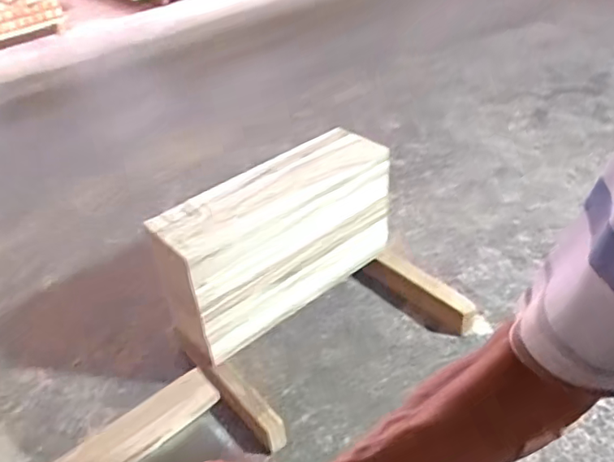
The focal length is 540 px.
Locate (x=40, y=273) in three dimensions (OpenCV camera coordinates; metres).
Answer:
(-0.890, 0.142, 1.799)

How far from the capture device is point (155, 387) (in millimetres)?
1448

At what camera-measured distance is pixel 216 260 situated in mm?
1248

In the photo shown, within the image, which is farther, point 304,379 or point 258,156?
point 258,156

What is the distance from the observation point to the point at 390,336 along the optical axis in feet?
5.122

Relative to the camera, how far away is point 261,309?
1439 millimetres

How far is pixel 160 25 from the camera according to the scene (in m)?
2.472

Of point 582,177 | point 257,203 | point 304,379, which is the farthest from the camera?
point 582,177

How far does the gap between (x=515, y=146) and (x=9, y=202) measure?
6.296 feet

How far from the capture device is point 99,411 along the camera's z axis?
1.444 m

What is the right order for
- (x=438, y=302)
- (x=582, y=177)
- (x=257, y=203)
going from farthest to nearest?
1. (x=582, y=177)
2. (x=438, y=302)
3. (x=257, y=203)

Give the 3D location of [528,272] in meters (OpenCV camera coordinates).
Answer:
(0.702, 0.130, 1.712)

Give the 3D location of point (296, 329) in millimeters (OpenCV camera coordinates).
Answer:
(-33, 301, 1646)

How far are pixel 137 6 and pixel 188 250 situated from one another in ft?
6.327

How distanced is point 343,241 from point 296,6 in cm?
144.7

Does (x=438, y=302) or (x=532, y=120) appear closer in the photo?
(x=438, y=302)

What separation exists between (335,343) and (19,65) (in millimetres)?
1628

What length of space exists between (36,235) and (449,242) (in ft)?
4.593

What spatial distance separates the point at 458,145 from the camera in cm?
218.5

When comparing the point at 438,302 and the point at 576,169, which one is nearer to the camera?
the point at 438,302

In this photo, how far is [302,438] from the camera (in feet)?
4.436

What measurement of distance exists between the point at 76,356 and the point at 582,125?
2.057 metres

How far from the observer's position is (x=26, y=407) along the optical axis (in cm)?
147.4
